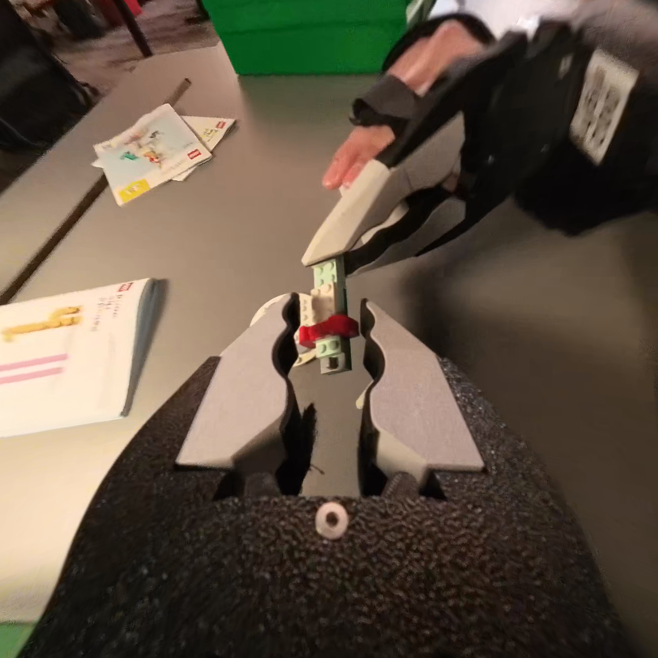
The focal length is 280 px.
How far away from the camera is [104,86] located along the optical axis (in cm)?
271.2

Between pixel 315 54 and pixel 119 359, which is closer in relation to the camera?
pixel 119 359

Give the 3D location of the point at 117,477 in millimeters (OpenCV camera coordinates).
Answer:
(-46, 32, 60)

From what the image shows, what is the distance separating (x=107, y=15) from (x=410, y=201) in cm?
621.8

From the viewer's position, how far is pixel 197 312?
9.30 inches

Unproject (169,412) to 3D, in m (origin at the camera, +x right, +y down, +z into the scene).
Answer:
(-0.043, 0.022, 0.074)

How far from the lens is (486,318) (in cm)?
19.4

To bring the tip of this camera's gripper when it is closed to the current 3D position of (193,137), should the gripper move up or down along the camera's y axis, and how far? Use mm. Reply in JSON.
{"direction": "up", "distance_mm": 238}

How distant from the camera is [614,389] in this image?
0.161 metres

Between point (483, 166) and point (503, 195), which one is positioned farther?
point (503, 195)

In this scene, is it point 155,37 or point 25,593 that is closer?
point 25,593

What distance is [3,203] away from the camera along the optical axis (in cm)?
37.5

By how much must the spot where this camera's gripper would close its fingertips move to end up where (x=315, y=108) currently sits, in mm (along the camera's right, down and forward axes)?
(-18, -276, 212)

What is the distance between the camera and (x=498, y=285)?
0.204 m

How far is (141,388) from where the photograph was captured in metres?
0.210

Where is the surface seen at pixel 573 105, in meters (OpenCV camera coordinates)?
(0.127, -0.117, 0.144)

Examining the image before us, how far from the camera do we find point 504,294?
0.200 m

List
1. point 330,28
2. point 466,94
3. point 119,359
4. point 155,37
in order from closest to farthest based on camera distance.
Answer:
point 466,94 → point 119,359 → point 330,28 → point 155,37

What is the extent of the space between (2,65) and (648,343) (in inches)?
93.81

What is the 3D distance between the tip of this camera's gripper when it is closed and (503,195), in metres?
0.132

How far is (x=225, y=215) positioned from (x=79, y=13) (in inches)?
231.25

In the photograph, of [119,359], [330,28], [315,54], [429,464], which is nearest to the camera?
[429,464]

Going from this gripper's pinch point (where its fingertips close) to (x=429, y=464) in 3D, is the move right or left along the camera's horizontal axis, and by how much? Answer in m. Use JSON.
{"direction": "right", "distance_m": 0.023}

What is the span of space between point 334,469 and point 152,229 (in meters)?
0.305

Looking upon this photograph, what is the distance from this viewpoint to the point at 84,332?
8.99 inches

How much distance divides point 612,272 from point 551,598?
239 millimetres
